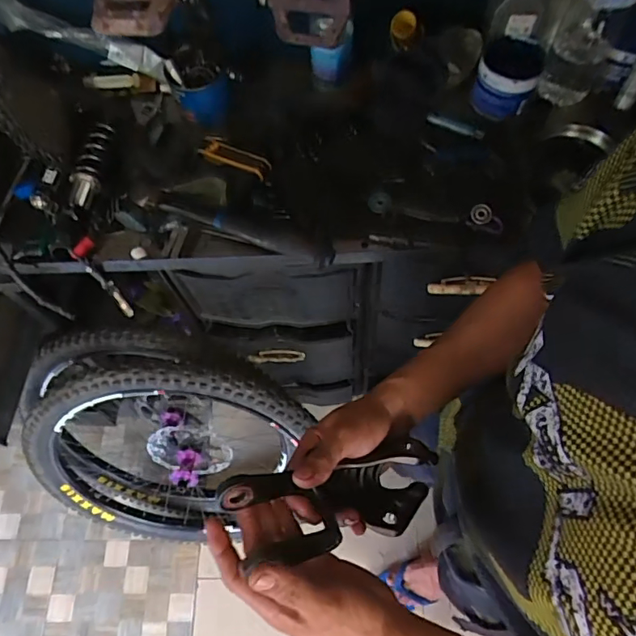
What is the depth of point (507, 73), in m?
0.801
